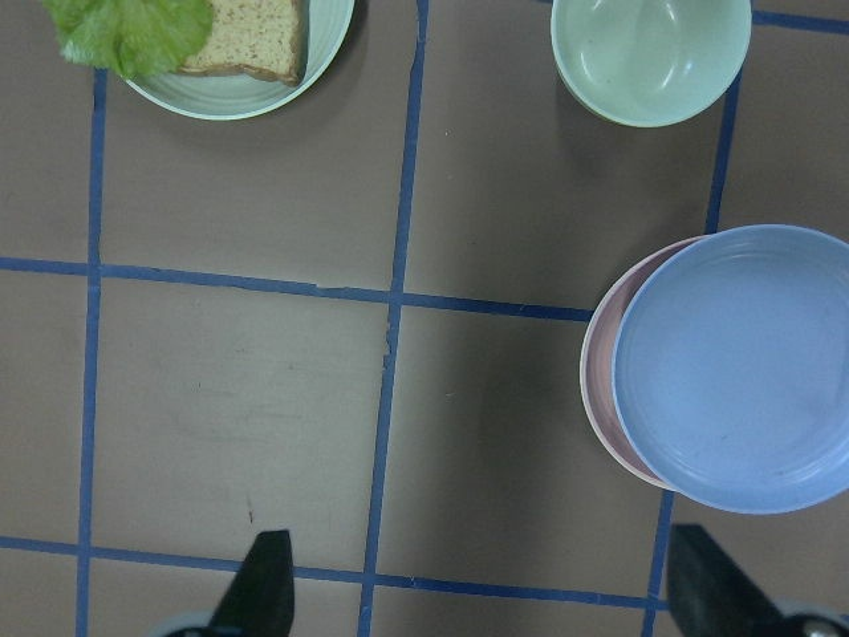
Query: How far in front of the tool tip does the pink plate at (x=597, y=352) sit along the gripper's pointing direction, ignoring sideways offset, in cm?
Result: 32.0
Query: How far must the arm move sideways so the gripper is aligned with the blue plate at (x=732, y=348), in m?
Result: right 0.232
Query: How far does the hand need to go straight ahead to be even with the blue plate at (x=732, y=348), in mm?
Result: 334
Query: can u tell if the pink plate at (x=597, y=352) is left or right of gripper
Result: right
